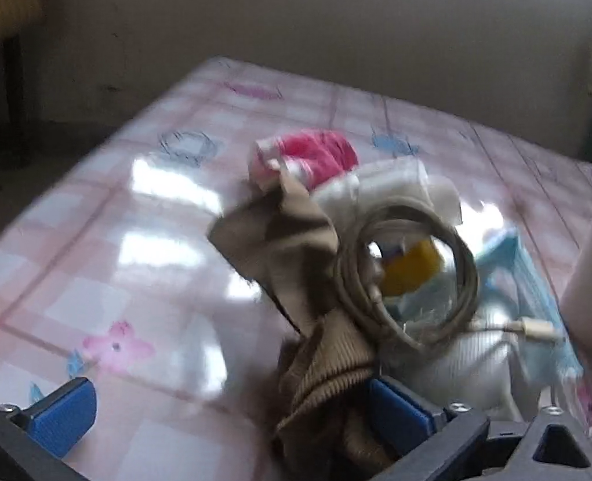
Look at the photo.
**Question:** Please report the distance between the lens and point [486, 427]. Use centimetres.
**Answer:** 8.7

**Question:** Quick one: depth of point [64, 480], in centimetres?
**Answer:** 6.0

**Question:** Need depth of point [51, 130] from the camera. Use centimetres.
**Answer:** 105.5

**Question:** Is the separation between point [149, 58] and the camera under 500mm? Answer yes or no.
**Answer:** No

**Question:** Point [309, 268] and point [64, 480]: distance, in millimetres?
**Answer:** 118

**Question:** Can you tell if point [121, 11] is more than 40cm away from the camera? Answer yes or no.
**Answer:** Yes

